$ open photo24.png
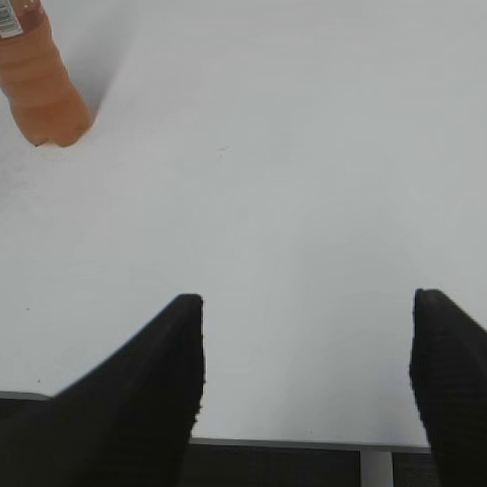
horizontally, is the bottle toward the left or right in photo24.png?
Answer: Left.
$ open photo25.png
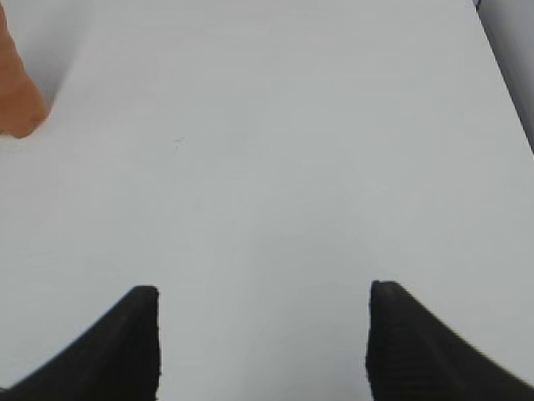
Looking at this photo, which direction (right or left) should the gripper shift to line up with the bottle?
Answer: Left.
